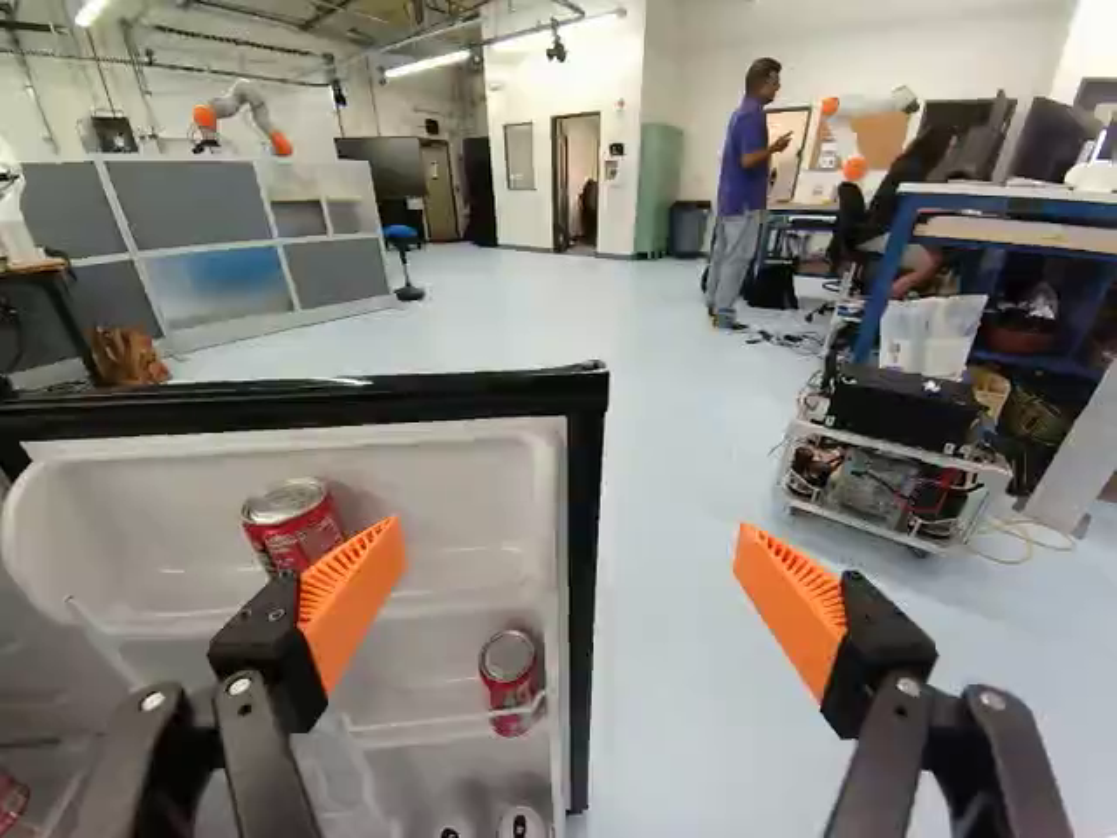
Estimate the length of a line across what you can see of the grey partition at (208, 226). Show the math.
Real span ~ 125.9 cm
Edge pixels: (208, 159), (208, 344)
Apparent span = 344 - 159 = 185 px
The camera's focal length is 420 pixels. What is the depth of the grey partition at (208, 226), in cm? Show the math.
Depth = focal length * real span / apparent span = 420 * 125.9 / 185 = 285.8 cm
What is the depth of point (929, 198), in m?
1.521
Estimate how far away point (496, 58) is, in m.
6.504
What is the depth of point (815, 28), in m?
4.830
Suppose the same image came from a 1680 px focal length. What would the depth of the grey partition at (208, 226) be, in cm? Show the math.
Depth = focal length * real span / apparent span = 1680 * 125.9 / 185 = 1143.3 cm
